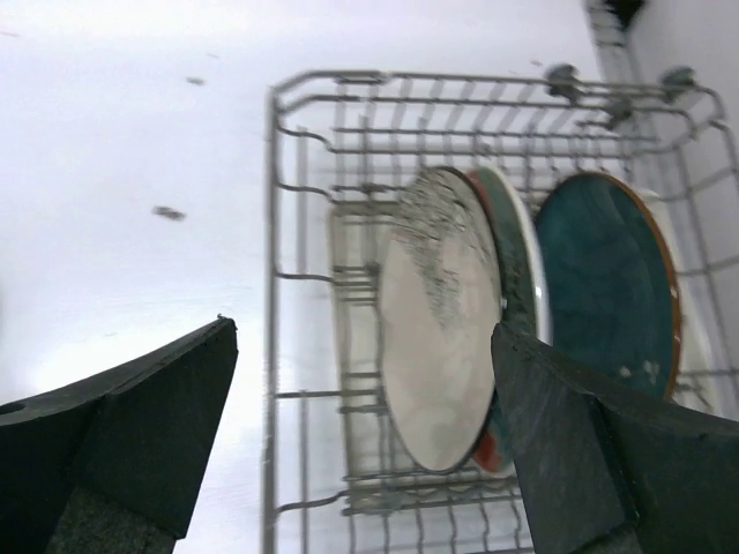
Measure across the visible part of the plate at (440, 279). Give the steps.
Physical span ≈ 20.2 cm
Edge pixels: (439, 167), (439, 472)
Span in pixels = 472 - 167 = 305 px
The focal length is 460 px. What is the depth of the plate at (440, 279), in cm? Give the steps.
Depth = focal length · physical span / span in pixels = 460 · 20.2 / 305 = 30.5 cm
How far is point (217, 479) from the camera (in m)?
0.42
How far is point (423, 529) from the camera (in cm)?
41.2
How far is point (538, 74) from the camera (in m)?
0.59
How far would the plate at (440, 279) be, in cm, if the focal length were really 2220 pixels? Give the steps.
Depth = focal length · physical span / span in pixels = 2220 · 20.2 / 305 = 147.0 cm
